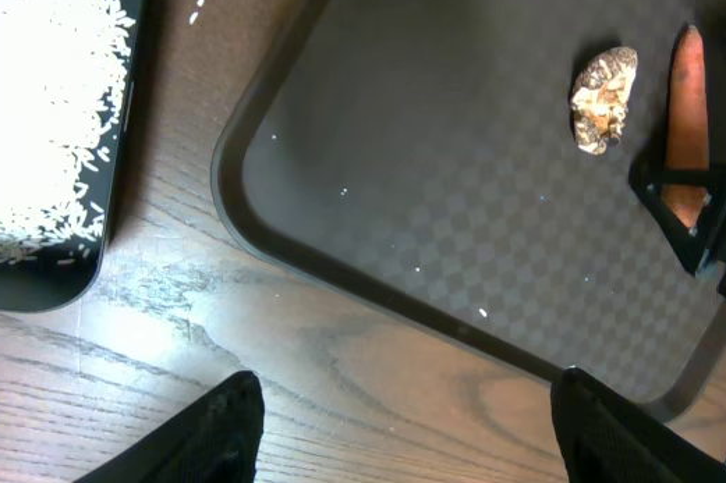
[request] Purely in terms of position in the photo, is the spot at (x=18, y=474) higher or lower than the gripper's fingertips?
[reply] Lower.
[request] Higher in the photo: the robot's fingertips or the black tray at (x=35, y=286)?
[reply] The black tray at (x=35, y=286).
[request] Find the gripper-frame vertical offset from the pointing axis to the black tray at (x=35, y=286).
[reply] Down 39 mm.
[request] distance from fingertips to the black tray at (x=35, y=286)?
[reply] 201 mm.
